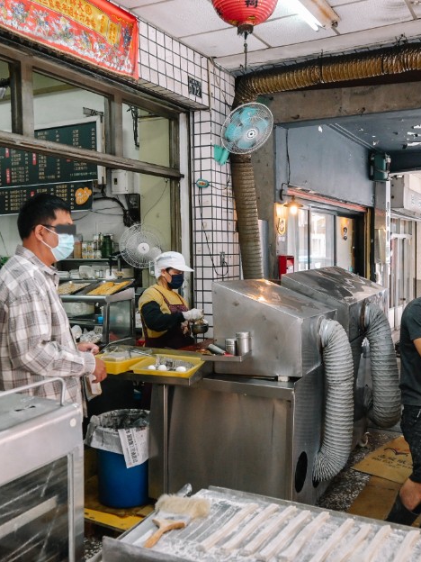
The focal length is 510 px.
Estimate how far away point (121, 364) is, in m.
3.594
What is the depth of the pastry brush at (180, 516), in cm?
152.7
